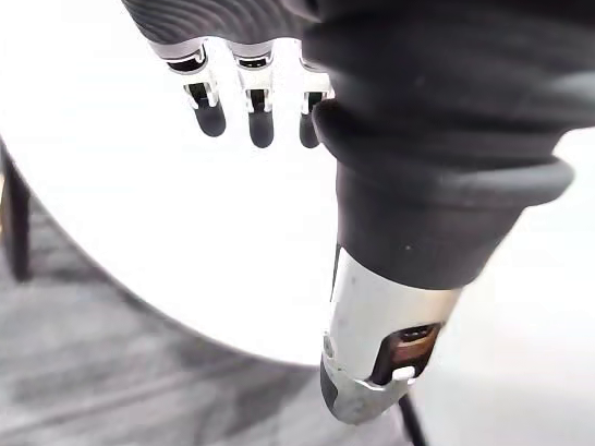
point [147, 444] depth (from camera): 0.498 m
farthest of point [357, 170] and point [384, 437]: point [384, 437]
point [356, 201] distance from lens: 0.072 m
point [32, 432] range from camera: 0.445 m
sensor-to-point [507, 115] distance: 0.051 m
camera-to-point [363, 374] distance: 0.095 m
range point [357, 170] to point [507, 115]: 0.026 m
true distance point [356, 201] to point [32, 432]: 0.606 m
